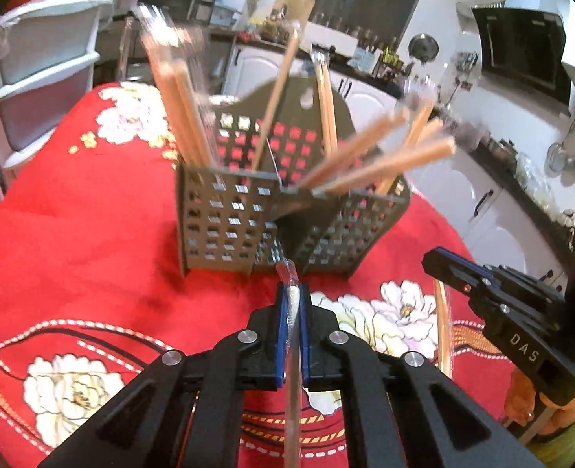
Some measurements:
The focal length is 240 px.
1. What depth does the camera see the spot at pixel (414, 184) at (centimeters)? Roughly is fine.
118 centimeters or so.
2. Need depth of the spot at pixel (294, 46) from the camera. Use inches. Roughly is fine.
It's about 5 inches away.
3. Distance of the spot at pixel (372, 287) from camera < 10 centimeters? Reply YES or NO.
NO.
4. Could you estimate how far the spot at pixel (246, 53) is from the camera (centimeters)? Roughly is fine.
Looks like 132 centimeters.
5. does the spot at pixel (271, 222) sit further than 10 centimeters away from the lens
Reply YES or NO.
YES.
